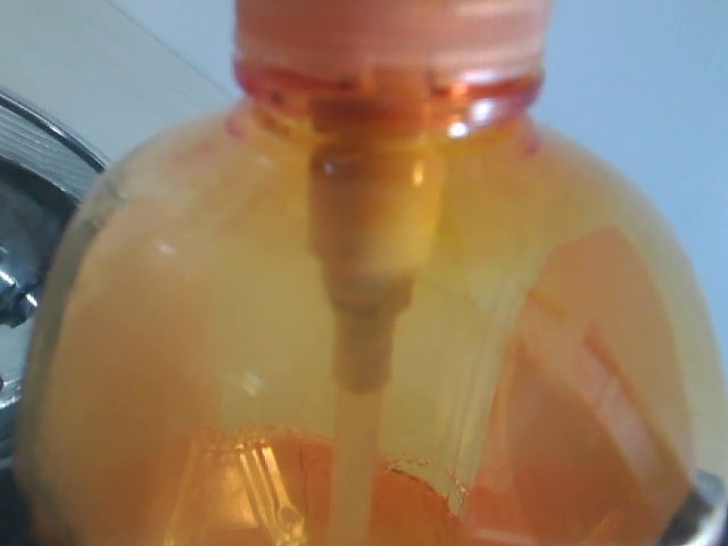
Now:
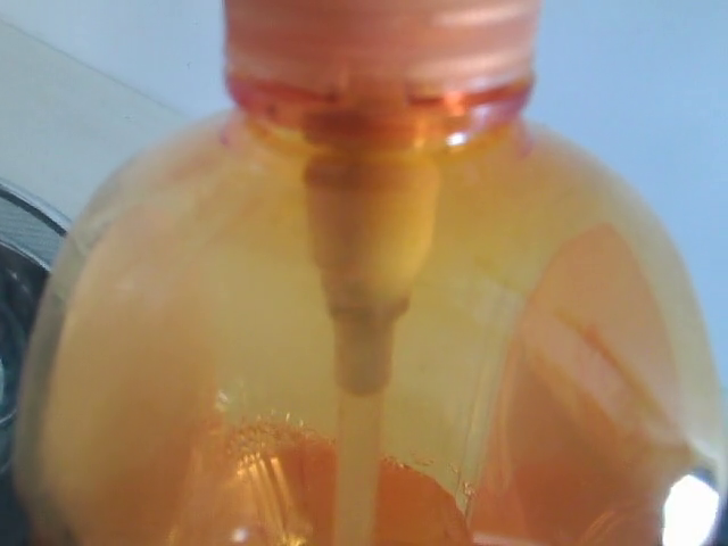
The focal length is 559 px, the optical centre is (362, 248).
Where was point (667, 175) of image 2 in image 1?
[685, 241]
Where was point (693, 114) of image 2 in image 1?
[722, 186]
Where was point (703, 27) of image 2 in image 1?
out of view
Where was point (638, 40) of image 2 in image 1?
[684, 105]
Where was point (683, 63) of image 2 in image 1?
[722, 135]
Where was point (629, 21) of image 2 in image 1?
[679, 84]
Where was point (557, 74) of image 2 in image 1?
[599, 122]
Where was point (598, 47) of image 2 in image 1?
[644, 104]
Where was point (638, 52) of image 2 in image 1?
[681, 117]
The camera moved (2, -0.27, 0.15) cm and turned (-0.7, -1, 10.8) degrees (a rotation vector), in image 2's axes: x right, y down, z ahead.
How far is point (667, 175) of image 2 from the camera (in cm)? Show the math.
Same point in image 1: (685, 241)
Lens distortion: small
With the camera's turn undone = (685, 241) rotated by (0.7, 1, -10.8) degrees = (691, 172)
Parallax in x = 691 - 667 = 24 px
Pixels from centre = 691 - 362 = 329 px
Depth = (focal length * move right - pixels from centre * move ahead) / parallax = (559 * 2 - 329 * 0.15) / 24 = (1118 - 49.35) / 24 = 1068.65 / 24 = 44.5 cm
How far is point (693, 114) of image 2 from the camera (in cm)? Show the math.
Same point in image 1: (722, 186)
Lens distortion: small
With the camera's turn undone = (722, 186) rotated by (0.7, 1, -10.8) degrees = (718, 110)
Parallax in x = 718 - 693 = 25 px
Pixels from centre = 718 - 362 = 356 px
Depth = (focal length * move right - pixels from centre * move ahead) / parallax = (559 * 2 - 356 * 0.15) / 25 = (1118 - 53.4) / 25 = 1064.6 / 25 = 42.6 cm
